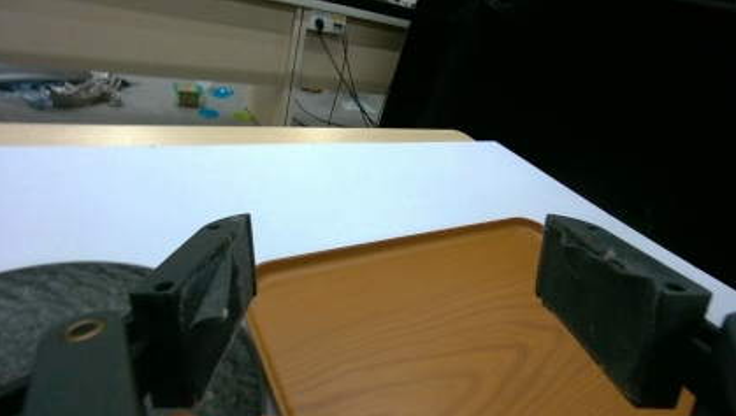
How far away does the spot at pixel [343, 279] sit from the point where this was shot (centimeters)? 32.3 cm
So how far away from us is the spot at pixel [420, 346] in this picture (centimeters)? 28.2 cm
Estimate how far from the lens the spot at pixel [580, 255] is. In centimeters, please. 8.1 cm
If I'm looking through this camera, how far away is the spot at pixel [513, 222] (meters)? 0.473 m
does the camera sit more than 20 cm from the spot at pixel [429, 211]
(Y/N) Y
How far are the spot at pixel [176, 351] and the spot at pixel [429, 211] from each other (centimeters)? 40.5 cm
